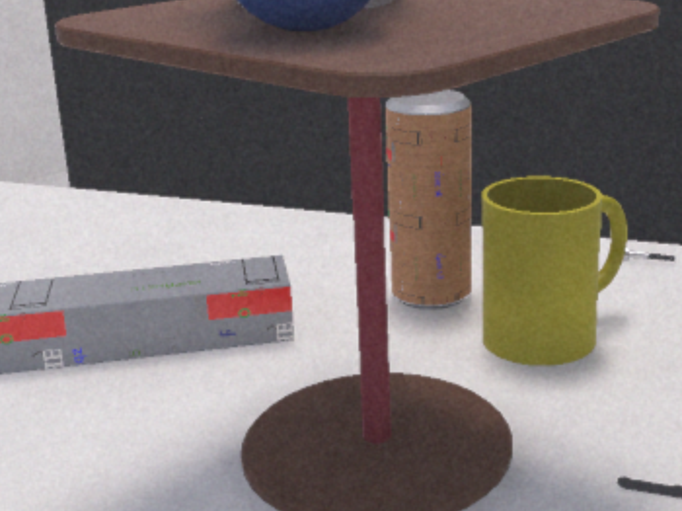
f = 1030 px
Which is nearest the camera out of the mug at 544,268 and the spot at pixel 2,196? Looks like the mug at 544,268.
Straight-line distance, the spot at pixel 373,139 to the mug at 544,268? About 160 mm, straight-line.
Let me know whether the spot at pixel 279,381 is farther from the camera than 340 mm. yes
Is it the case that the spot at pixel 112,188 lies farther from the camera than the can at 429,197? yes
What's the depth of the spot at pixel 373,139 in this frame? I'd say 447 mm.
